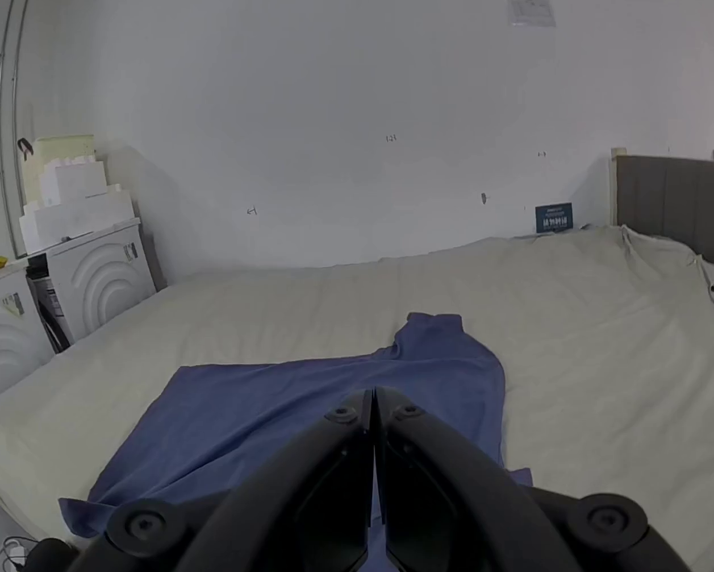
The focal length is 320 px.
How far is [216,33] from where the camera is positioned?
3.513 feet

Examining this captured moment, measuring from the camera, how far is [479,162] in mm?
1152

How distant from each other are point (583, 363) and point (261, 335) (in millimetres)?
701

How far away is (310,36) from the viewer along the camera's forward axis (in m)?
1.048

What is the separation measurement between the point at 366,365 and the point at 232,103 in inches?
49.04

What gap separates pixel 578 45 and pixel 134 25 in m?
2.203

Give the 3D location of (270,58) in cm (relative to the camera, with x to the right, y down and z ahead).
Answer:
(-38.4, -93.9, 110.0)

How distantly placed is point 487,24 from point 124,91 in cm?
181.1

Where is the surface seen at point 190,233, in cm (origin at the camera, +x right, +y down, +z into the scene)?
(-82.2, -23.7, 144.9)

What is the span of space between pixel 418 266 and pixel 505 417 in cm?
71.3

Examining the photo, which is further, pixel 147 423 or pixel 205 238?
pixel 205 238

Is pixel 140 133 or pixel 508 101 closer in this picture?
pixel 508 101

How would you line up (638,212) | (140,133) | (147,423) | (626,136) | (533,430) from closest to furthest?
(533,430), (147,423), (638,212), (626,136), (140,133)

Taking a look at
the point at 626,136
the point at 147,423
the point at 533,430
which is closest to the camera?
the point at 533,430

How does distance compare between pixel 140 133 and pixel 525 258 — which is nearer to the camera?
pixel 525 258

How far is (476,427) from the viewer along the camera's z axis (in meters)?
0.392

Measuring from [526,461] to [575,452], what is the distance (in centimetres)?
6.6

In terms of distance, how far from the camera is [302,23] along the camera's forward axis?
102.7 cm

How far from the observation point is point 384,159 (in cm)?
120.3

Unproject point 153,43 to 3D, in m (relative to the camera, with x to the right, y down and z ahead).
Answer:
(-1.070, -1.176, 1.107)

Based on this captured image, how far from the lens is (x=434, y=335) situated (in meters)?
0.598

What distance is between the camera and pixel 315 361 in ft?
2.079

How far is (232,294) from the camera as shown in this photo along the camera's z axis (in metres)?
1.107
